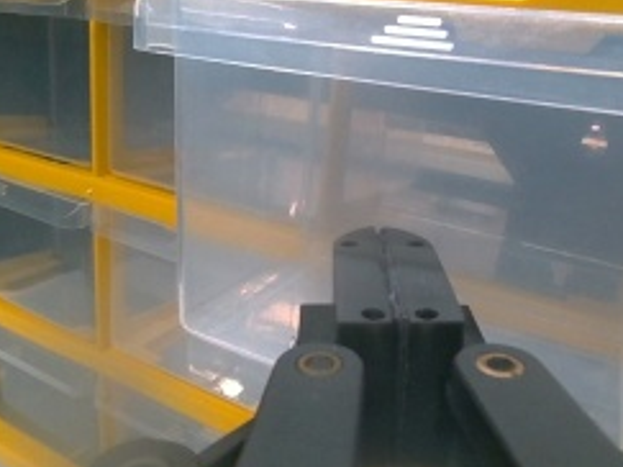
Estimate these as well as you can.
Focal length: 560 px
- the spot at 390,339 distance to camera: 83 millimeters
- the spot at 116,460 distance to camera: 57 millimeters
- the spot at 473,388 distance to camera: 66 millimeters
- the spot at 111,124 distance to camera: 261 millimeters
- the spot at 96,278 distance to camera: 286 millimeters
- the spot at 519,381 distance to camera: 67 millimeters
